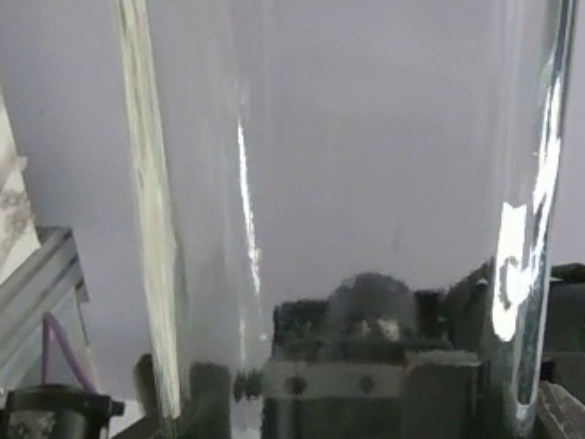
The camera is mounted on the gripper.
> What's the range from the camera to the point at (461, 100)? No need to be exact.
9 cm
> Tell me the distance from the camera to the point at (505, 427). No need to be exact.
10 cm
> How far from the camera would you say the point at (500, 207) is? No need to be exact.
9 cm
